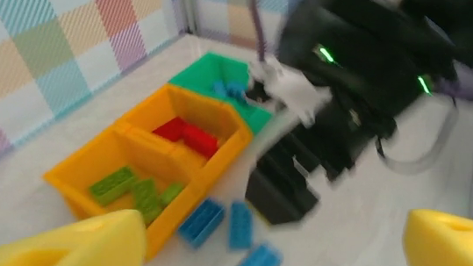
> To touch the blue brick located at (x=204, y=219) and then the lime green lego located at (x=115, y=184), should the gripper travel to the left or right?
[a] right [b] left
b
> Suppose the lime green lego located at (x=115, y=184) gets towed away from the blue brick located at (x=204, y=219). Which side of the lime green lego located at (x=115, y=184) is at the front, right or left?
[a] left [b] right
a
